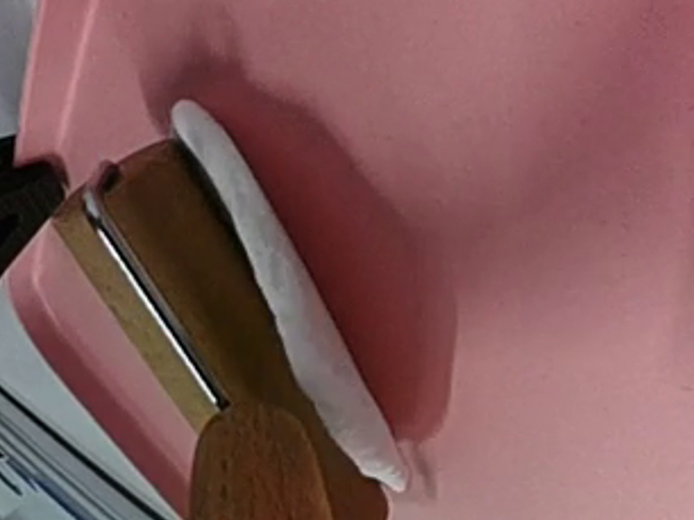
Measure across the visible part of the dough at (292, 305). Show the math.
True size ≈ 9.0 cm
Edge pixels: (186, 100), (387, 489)
Apparent size = sqrt((387 - 186)^2 + (489 - 100)^2) = 438 px
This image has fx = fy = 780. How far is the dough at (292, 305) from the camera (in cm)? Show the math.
Depth = focal length * true size / apparent size = 780 * 9.0 / 438 = 16.0 cm
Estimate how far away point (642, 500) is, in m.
0.14
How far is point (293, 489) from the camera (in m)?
0.13
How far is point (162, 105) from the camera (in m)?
0.16
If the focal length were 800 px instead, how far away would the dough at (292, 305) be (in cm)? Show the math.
Depth = focal length * true size / apparent size = 800 * 9.0 / 438 = 16.4 cm
